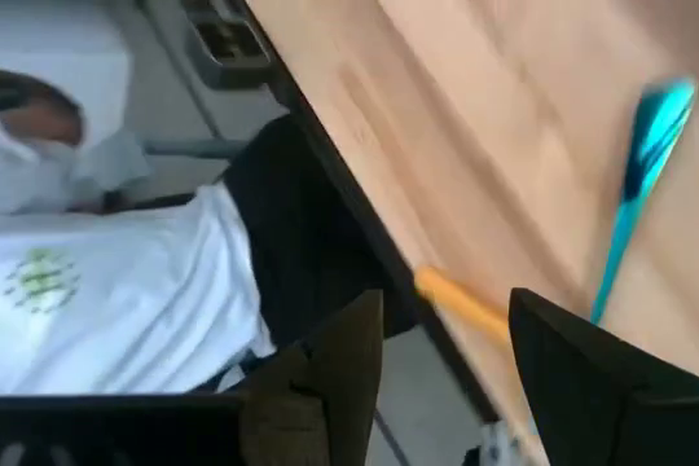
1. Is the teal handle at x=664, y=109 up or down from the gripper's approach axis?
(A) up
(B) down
A
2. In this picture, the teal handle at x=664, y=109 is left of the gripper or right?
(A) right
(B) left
A
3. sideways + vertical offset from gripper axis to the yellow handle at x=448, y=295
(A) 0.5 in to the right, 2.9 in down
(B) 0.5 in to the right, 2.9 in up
A
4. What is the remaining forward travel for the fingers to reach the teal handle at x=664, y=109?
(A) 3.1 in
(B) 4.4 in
A
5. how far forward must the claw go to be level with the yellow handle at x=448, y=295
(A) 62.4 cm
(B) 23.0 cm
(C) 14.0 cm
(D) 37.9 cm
C
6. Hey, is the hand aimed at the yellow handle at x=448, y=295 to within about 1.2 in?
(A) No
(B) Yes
A
